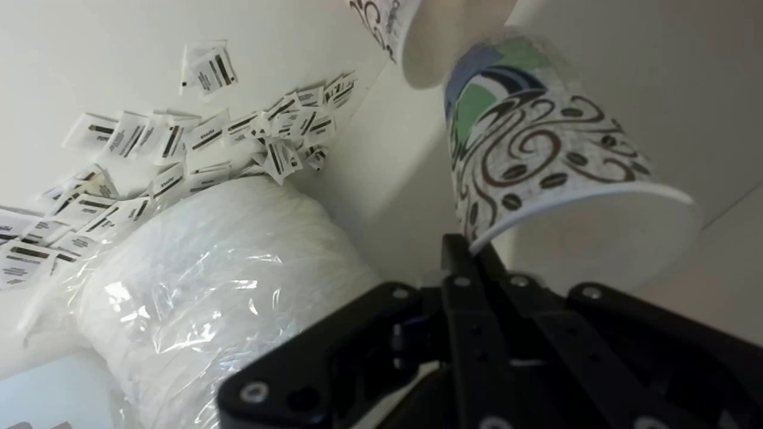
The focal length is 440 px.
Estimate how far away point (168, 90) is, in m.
0.274
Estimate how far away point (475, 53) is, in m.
0.209
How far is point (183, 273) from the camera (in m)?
0.301
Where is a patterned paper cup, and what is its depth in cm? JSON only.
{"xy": [563, 197], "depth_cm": 13.2}
